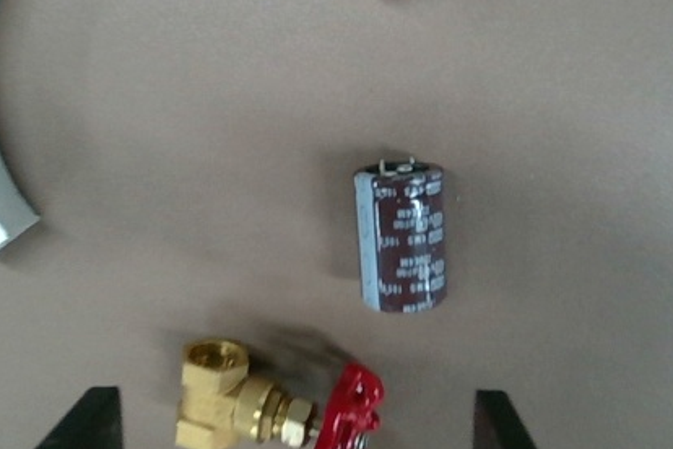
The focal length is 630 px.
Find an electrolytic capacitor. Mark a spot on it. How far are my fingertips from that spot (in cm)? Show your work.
Where the fingertips would meet: pixel (297, 427), depth ~ 16.4 cm
Electrolytic capacitor: pixel (403, 236), depth ~ 20.3 cm
Ahead = object depth - fingertip depth = 20.3 - 16.4 = 3.9 cm
Right of the fingertips ~ 3.2 cm
Down from the fingertips ~ -4.7 cm
Total distance = sqrt(ahead**2 + right**2 + down**2) = sqrt(3.9**2 + 3.2**2 + (-4.7)**2) = 6.9 cm
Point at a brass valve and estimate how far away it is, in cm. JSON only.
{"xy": [275, 415], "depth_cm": 22.4}
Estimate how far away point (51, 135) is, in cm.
23.0
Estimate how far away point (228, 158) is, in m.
0.229
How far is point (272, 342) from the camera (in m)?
0.244
